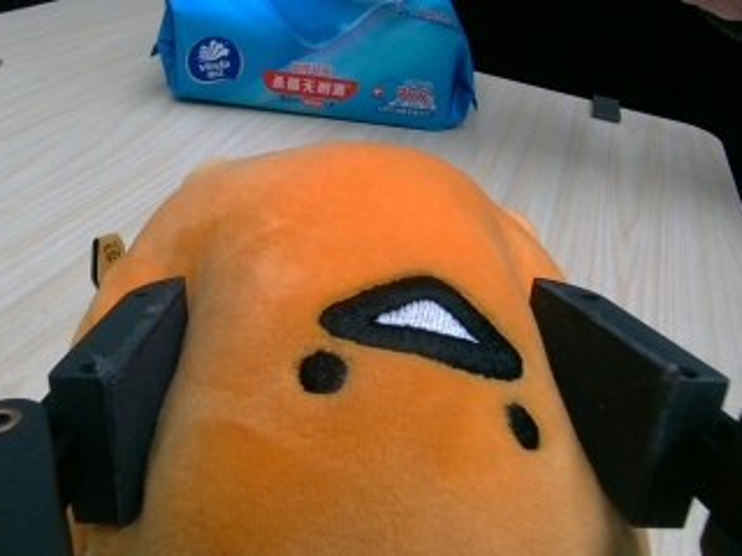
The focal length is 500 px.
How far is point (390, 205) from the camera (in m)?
0.085
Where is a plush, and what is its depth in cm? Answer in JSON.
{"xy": [365, 434], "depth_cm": 6.4}
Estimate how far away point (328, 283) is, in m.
0.076
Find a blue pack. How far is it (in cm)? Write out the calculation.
Pixel: (362, 61)
Edge pixels: (163, 64), (471, 64)
Size in pixels = 471 - 163 = 308 px
Actual size: about 19.7 cm
Depth = focal length * actual size / size in pixels = 500 * 19.7 / 308 = 32.0 cm
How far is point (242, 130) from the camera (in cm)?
31.7
